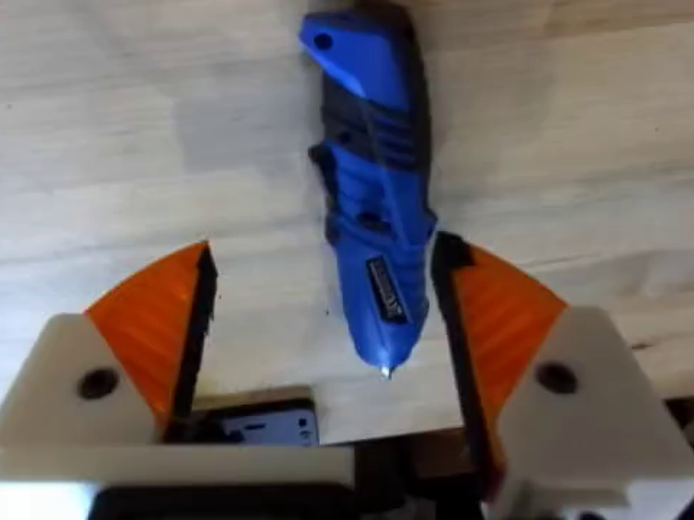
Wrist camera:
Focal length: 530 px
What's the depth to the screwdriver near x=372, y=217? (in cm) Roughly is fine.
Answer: 26
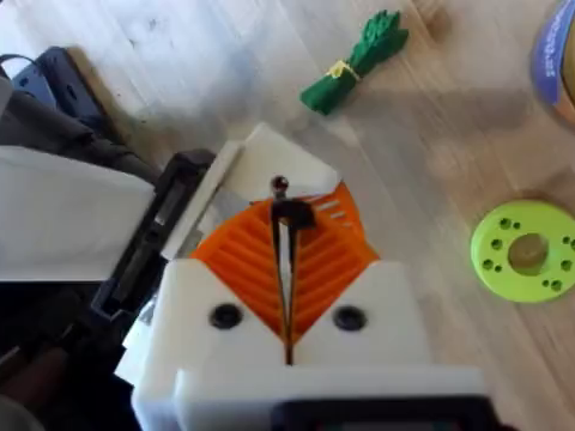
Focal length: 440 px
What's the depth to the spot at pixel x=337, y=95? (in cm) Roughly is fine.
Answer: 37
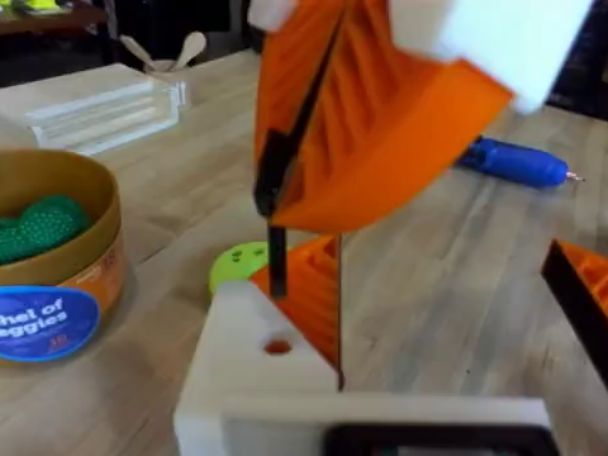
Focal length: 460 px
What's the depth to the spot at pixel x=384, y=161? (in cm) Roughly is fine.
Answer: 9
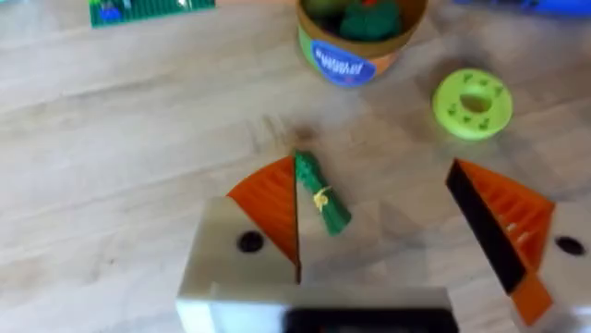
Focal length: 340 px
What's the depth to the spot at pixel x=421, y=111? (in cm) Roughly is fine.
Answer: 43
